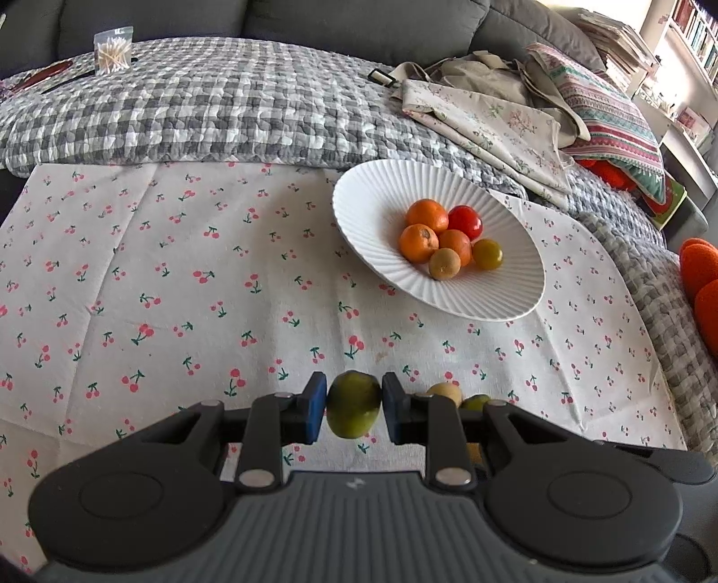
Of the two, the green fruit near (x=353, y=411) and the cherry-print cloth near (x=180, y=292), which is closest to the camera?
the green fruit
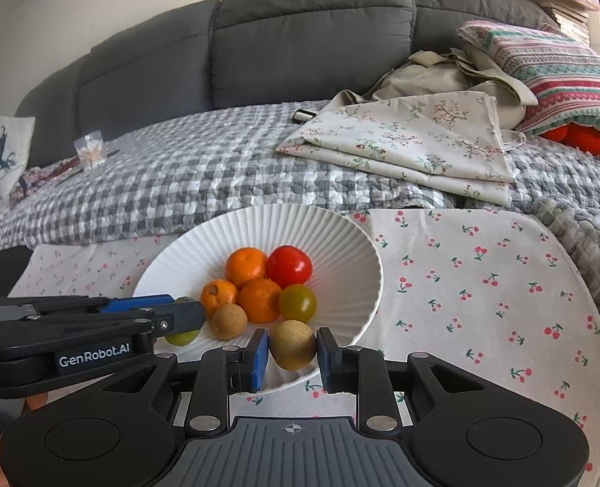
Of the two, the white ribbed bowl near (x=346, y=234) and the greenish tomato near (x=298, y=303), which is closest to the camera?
the greenish tomato
